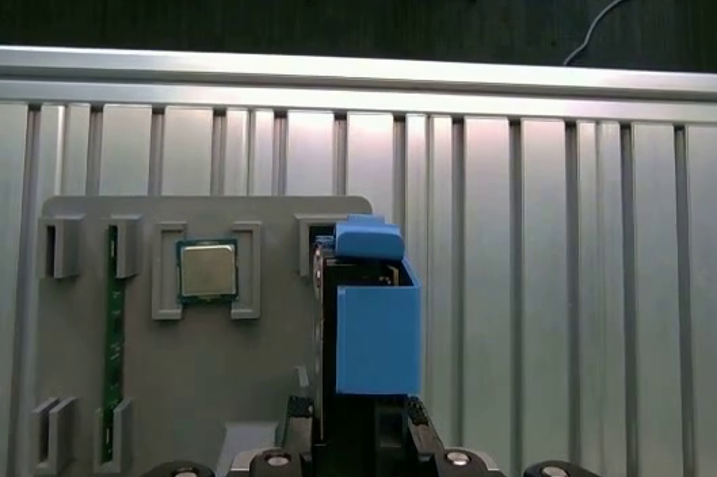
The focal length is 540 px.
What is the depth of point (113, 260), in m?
0.308
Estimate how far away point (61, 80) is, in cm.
34.9
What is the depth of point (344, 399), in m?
0.130
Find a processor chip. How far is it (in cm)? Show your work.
Pixel: (206, 262)
Edge pixels: (205, 241), (209, 299)
Size in pixels = √((209 − 205)² + (299 − 241)²) = 58 px
True size ≈ 3.5 cm
Distance from the camera = focal length × true size / size in pixels = 540 × 3.5 / 58 = 32.6 cm
